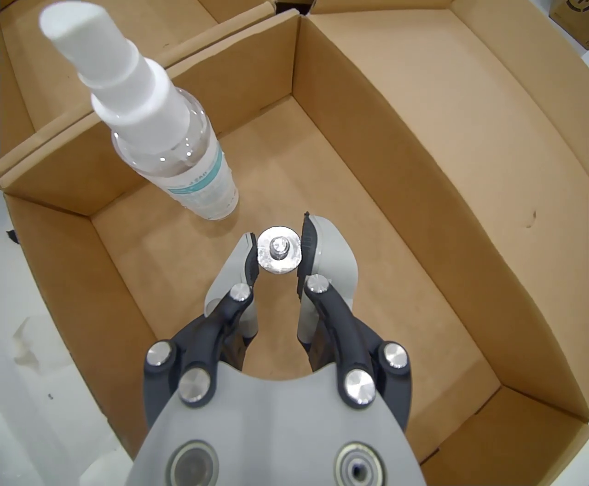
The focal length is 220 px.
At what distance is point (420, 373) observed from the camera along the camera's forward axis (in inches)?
6.41

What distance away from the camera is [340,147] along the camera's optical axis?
0.180 metres

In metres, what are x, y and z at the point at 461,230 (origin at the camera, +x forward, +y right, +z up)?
(0.128, 0.106, 0.001)

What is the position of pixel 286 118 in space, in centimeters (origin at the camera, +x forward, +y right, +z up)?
(19.3, 0.0, 10.1)

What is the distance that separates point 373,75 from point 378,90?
0.041ft

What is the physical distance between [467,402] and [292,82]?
0.300 metres

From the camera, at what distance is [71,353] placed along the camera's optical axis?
0.318 feet

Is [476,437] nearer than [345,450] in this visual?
No

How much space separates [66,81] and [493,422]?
1.532ft

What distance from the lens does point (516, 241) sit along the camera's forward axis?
119 millimetres

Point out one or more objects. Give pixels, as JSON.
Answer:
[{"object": "small clear bottle", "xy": [184, 156]}]

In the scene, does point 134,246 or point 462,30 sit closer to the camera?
point 134,246

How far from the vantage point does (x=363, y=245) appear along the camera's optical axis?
0.177m

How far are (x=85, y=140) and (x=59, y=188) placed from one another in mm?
43

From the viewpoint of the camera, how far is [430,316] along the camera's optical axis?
17.0 cm

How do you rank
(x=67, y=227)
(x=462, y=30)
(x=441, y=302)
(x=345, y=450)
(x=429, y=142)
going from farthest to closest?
(x=462, y=30) > (x=441, y=302) > (x=67, y=227) > (x=429, y=142) > (x=345, y=450)

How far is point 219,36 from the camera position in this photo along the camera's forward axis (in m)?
0.129

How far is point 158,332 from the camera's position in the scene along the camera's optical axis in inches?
6.29
